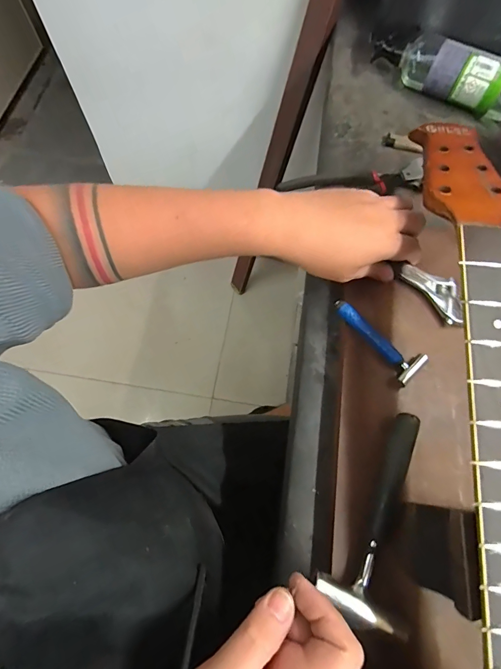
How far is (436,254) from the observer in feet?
1.41

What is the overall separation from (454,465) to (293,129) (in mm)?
730

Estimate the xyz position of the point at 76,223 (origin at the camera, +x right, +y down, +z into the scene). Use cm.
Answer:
(-15.9, -10.1, 33.6)

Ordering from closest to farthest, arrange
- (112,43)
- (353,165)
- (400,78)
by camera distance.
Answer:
(353,165)
(400,78)
(112,43)

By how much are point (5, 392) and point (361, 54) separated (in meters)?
0.69

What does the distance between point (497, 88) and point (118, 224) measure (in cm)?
54.7

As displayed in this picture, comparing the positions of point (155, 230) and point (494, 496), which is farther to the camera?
point (155, 230)

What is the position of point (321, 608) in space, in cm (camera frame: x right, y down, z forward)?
(4.4, 17.0, 22.1)

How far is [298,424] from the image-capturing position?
1.270ft

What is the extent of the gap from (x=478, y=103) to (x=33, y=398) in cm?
66.7

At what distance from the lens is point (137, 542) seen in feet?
0.78

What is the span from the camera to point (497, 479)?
237 millimetres

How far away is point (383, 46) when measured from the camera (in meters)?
0.55

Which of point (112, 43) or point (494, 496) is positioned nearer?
point (494, 496)

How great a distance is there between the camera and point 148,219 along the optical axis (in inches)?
13.22

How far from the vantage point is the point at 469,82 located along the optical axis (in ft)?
1.68

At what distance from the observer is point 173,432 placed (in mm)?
493

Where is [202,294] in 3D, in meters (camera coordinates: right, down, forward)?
(-0.169, -0.142, 1.306)

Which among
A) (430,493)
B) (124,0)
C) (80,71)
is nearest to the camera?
(430,493)

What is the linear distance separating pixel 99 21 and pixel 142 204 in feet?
2.40

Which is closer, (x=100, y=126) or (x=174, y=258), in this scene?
(x=174, y=258)

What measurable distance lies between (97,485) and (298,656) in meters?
0.16

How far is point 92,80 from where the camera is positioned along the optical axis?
3.161 ft
